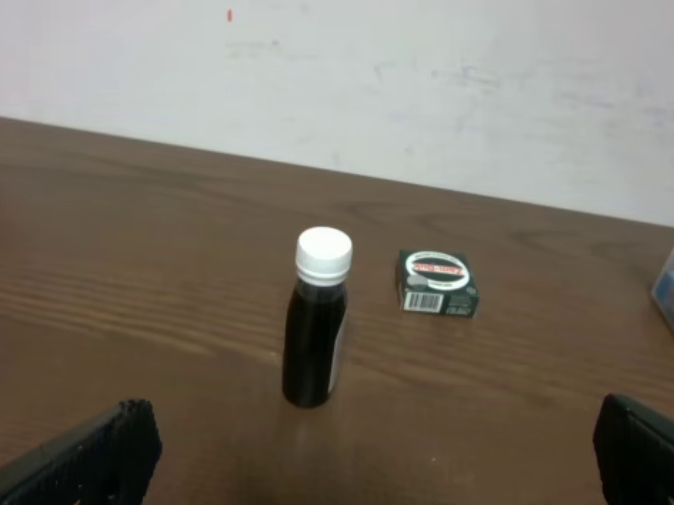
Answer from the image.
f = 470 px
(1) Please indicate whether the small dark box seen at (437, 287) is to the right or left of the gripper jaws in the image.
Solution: Right.
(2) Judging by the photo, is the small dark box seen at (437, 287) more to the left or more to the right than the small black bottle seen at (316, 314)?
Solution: Right.
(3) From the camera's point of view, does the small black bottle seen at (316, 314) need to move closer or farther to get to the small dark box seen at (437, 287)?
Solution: Farther.
